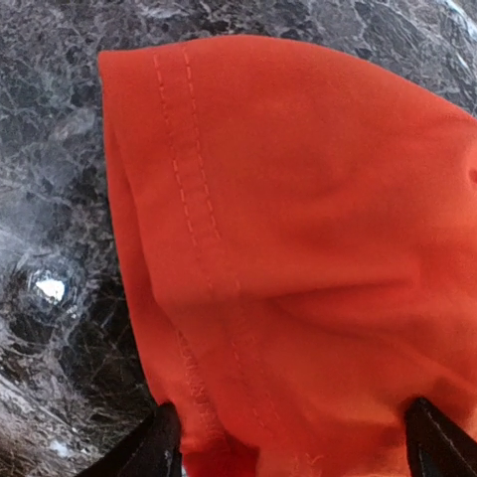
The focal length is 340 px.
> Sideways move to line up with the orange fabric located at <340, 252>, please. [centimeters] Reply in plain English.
The lateral shift required before the jaws line up with the orange fabric located at <340, 252> is 1.0 centimeters to the right.
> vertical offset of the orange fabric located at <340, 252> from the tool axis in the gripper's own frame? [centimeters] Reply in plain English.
The gripper's vertical error to the orange fabric located at <340, 252>, expressed in its own frame, is 5.1 centimeters up.
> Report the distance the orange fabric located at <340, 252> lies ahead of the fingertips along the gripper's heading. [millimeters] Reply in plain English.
Depth-wise, along the approach, the orange fabric located at <340, 252> lies in front of the fingers by 10 millimeters.
